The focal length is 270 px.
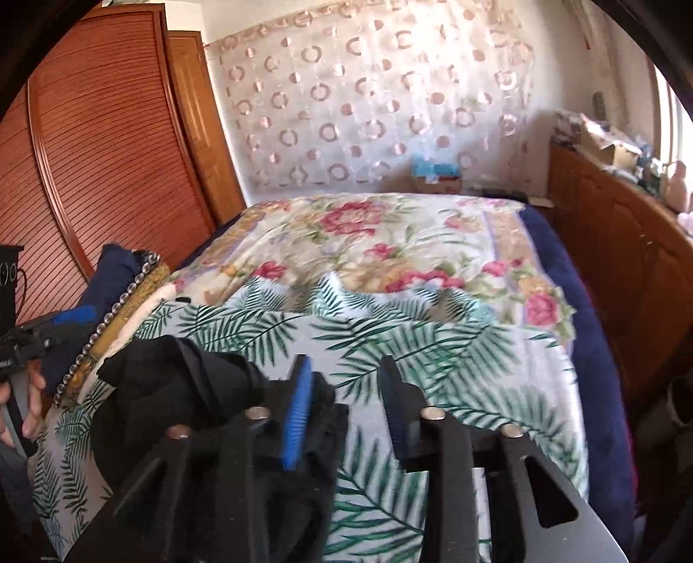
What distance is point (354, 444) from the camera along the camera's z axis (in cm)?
19.9

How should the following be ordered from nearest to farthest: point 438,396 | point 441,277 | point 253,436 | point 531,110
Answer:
1. point 253,436
2. point 438,396
3. point 441,277
4. point 531,110

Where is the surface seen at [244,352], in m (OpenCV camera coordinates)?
(-0.113, 0.062, 0.289)

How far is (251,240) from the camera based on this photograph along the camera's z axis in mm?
1068

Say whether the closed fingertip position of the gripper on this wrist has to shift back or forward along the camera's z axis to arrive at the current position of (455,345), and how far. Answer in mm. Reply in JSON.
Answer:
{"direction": "forward", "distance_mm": 124}

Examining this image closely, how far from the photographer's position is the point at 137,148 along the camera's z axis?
2.392ft

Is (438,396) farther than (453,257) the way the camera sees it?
No

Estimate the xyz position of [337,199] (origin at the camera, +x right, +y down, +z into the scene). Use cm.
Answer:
(-3.7, -47.2, 126.8)

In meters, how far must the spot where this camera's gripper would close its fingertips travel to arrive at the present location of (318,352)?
0.15

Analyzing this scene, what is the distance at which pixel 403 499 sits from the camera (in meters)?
0.16

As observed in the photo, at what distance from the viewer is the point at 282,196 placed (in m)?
2.06

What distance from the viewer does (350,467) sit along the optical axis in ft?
0.60

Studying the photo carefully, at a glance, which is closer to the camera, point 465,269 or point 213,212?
point 465,269

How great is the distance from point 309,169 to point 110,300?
1.83m

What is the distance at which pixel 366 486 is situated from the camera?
169 mm

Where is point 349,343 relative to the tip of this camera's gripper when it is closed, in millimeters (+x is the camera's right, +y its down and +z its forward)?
(4, 11, 152)

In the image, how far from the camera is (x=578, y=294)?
1.936 feet

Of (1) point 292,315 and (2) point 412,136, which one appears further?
(2) point 412,136

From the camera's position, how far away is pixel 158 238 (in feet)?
3.08

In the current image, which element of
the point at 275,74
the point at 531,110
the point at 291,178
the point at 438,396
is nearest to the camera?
the point at 438,396

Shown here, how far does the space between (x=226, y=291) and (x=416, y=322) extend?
70.0cm

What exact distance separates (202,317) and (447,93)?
5.852 feet

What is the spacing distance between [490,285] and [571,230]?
3.697 feet

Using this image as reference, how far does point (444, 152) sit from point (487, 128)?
34.9 cm

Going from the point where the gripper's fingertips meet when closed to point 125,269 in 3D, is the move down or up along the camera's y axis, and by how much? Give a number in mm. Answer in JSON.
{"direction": "up", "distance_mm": 79}

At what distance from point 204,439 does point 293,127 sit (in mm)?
2036

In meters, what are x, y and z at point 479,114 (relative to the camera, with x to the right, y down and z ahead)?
(0.846, -1.143, 1.275)
